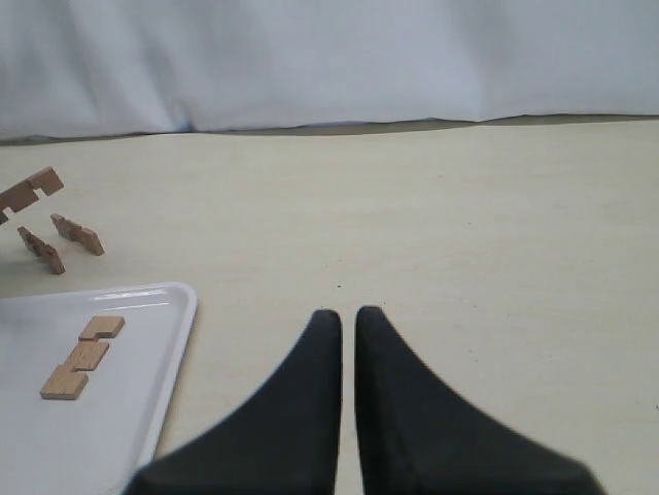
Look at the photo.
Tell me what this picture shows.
It shows a light-coloured table with a white tray and some small brown blocks on the left, seen past the dark fingers of my gripper.
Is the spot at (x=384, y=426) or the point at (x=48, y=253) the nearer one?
the spot at (x=384, y=426)
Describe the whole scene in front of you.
My two dark gripper fingers reach in from the bottom over a mostly empty, light-coloured tabletop. At the left is a partly visible white tray holding brown pieces in a stepped arrangement, with more brown pieces on the table beyond it. A pale fabric hangs across the background behind the table.
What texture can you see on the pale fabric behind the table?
Soft folds and wrinkles
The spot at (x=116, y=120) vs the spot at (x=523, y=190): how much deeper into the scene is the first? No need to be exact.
approx. 20 cm
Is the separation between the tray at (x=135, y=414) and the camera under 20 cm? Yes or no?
no
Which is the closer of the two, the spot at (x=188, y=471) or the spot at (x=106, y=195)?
the spot at (x=188, y=471)
